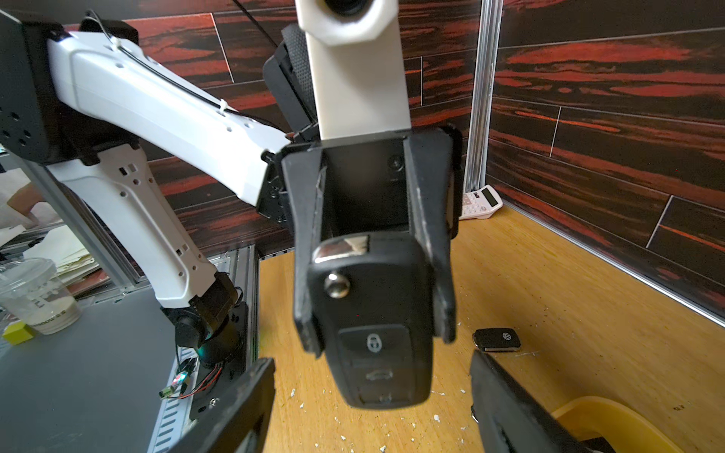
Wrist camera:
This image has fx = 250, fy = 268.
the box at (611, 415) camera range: 28 centimeters
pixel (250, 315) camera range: 52 centimeters
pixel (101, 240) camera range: 56 centimeters
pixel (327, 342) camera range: 8 centimeters
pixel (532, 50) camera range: 59 centimeters
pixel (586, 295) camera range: 47 centimeters
